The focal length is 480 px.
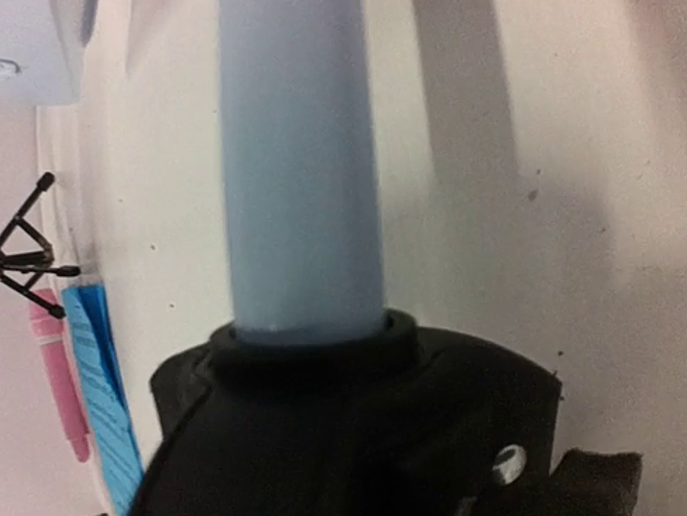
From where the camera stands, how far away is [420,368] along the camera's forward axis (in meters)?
0.060

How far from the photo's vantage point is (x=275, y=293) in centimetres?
6.0

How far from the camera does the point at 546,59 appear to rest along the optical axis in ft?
0.234

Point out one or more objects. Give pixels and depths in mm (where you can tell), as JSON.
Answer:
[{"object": "mic stand", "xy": [11, 262], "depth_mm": 423}, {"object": "black collar", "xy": [337, 461], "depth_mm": 46}, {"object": "blue sheet", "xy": [103, 389]}, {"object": "pink microphone", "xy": [61, 389], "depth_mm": 540}]

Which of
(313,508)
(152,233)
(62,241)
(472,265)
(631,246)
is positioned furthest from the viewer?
(62,241)

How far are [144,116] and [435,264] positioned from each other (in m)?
0.182

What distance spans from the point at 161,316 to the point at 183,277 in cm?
4.4

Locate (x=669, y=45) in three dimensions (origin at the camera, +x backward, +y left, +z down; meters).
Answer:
(-0.055, -0.047, -0.032)

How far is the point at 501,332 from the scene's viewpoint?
0.279 ft

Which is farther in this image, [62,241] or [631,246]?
[62,241]

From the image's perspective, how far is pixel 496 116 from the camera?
8.1 centimetres

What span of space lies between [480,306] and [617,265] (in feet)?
0.092

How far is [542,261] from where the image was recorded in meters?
0.077

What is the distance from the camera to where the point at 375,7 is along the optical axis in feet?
0.323

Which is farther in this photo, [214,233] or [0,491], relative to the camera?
[0,491]

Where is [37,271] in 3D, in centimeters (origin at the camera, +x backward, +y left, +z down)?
(-44.2, 32.3, 1.1)

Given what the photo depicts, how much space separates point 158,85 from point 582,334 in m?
0.200

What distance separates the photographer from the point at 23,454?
0.579 meters
